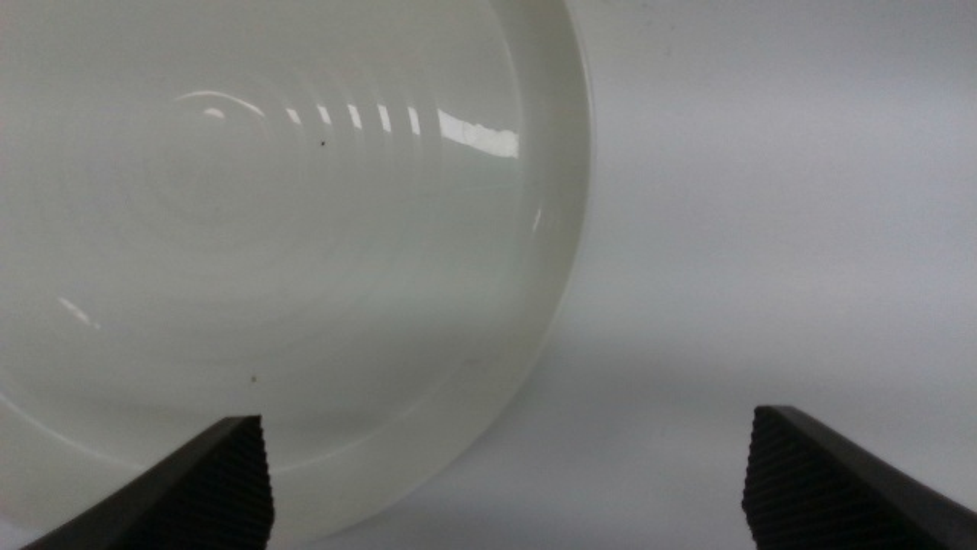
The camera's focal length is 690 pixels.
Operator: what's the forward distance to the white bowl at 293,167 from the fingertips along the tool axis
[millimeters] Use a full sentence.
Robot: The along-axis distance from the fingertips to the white bowl at 293,167 works out to 74mm.
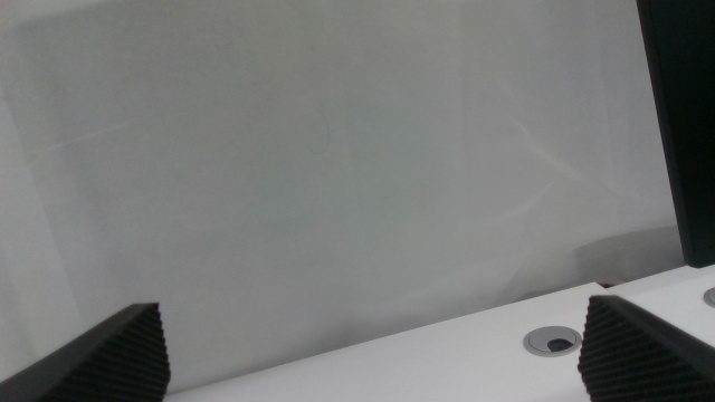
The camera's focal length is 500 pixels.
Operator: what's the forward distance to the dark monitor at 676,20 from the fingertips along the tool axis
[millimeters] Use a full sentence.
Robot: The along-axis distance from the fingertips to the dark monitor at 676,20 works out to 324mm.
